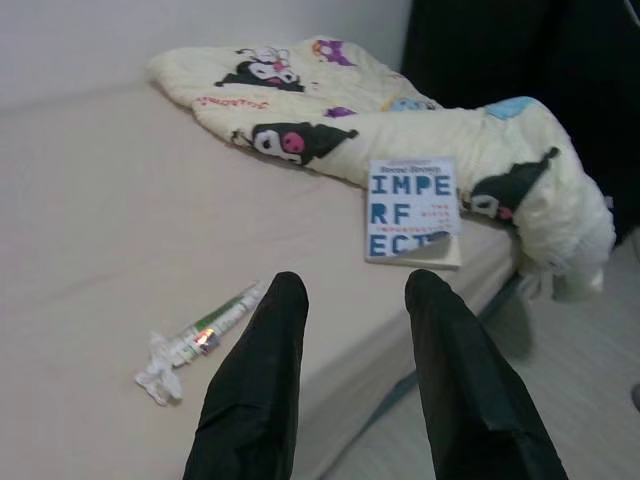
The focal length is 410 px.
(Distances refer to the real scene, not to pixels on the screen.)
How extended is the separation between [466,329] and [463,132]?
2.451 ft

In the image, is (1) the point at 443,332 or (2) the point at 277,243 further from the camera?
(2) the point at 277,243

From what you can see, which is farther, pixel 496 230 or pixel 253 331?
pixel 496 230

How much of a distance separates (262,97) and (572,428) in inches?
41.11

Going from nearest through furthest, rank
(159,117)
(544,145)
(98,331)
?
(98,331)
(544,145)
(159,117)

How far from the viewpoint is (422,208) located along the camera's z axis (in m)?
0.667

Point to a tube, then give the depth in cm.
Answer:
(205,324), 51.0 cm

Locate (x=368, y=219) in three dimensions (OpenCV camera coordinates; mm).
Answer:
(75, -30, 667)

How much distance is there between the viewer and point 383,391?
63.7 cm

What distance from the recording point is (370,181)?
2.330 feet

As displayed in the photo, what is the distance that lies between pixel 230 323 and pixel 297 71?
748 mm

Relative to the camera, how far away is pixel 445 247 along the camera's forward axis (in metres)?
0.637

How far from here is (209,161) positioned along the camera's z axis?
0.802 meters

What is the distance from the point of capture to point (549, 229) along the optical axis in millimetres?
662

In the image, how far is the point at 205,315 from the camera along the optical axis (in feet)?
1.738

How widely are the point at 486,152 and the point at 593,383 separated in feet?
2.396

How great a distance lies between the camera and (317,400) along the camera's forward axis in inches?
19.77

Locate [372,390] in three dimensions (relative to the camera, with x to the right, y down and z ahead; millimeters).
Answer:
(74, 225, 601)
